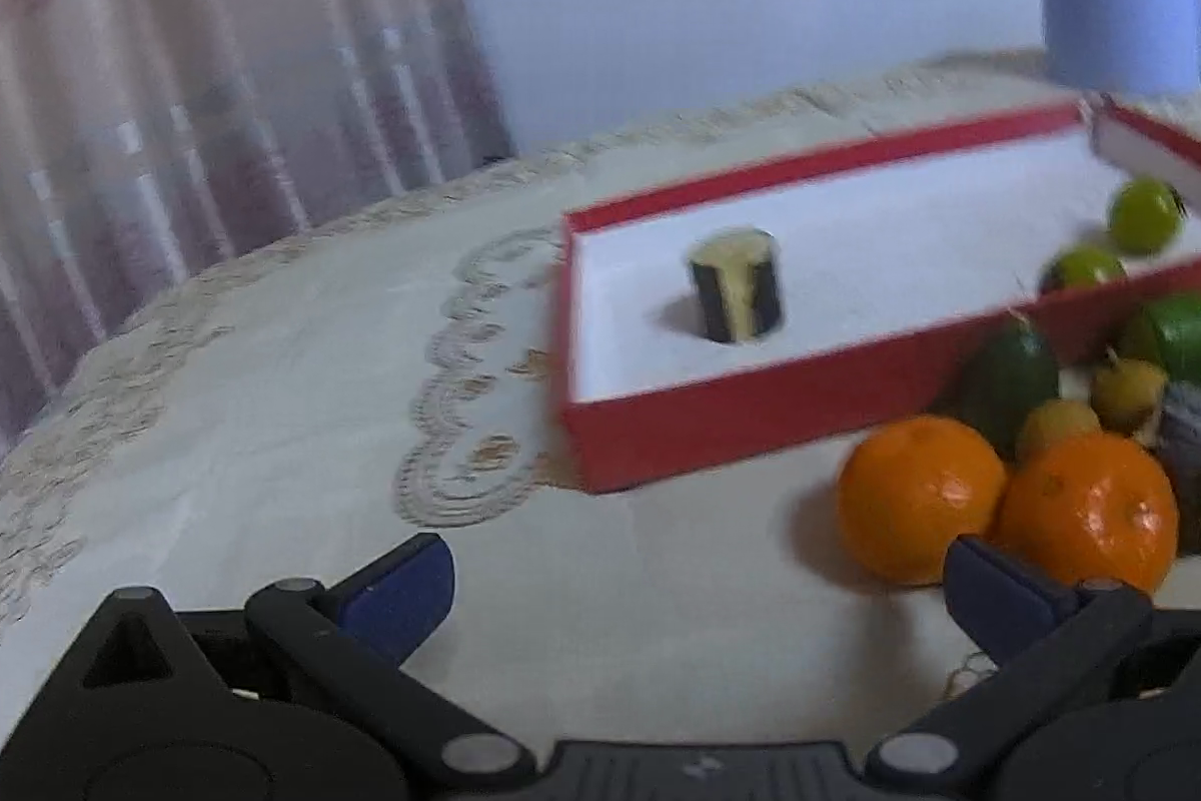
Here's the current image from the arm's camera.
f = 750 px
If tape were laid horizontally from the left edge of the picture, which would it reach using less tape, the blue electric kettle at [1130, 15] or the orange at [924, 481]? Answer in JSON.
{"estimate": "the orange"}

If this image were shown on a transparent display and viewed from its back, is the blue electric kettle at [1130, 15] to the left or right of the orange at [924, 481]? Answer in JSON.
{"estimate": "left"}

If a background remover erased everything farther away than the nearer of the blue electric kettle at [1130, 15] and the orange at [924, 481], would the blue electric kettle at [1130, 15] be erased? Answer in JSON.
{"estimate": "yes"}

